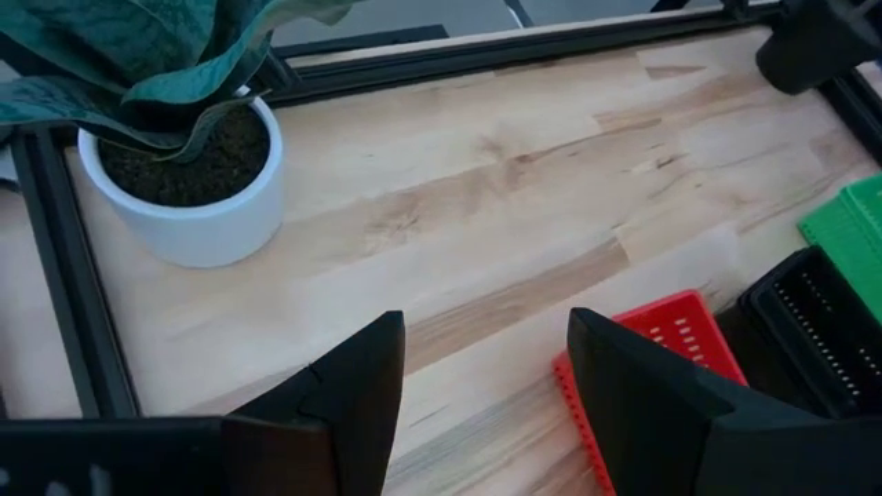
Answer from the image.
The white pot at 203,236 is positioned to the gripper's left.
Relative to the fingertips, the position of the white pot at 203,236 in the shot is higher.
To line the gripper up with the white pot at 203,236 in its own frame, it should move 14.5 cm left and 2.0 cm down.
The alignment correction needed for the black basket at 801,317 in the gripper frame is 32.1 cm right and 14.2 cm down.
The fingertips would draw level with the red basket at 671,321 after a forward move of 20.4 cm.
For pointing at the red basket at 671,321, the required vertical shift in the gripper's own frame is down.
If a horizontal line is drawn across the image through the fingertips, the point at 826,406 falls below it.
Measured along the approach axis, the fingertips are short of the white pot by 13.8 cm.
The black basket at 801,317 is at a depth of 41.1 cm.
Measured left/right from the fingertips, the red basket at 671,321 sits 16.2 cm right.
